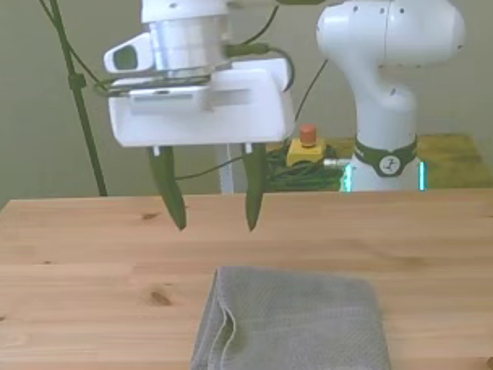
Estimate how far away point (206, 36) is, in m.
0.617
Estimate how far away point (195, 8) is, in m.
0.606
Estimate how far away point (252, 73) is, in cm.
62.6
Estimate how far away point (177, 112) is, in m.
0.667
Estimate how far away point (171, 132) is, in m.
0.678
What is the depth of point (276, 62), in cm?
62.9
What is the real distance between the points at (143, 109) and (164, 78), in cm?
4.1
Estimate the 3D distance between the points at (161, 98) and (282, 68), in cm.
13.5
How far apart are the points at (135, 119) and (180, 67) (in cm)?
9.6
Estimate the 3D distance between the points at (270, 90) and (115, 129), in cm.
18.5
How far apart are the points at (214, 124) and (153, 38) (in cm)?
10.2
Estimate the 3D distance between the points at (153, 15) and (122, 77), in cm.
8.1
